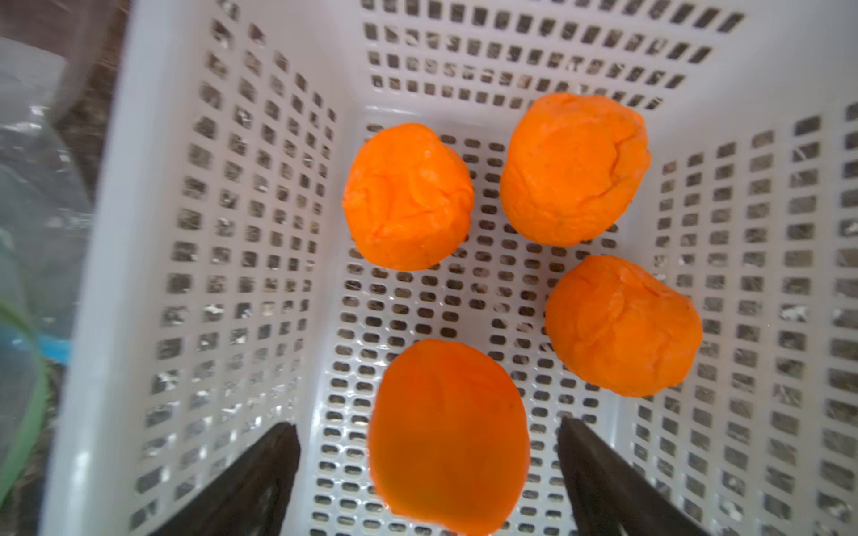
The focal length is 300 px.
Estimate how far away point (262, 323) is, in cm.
14.0
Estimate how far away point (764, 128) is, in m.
0.138
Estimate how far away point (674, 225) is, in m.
0.172
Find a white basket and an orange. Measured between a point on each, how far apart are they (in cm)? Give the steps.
White basket: pixel (737, 77), depth ≈ 13.8 cm
Orange: pixel (579, 157), depth ≈ 12.6 cm
Gap in the image plane ≈ 8.9 cm
Depth gap = 13.8 - 12.6 = 1.2 cm
Total distance = √(gap in the image plane² + depth gap²) = √(8.9² + 1.2²) = 9.0 cm
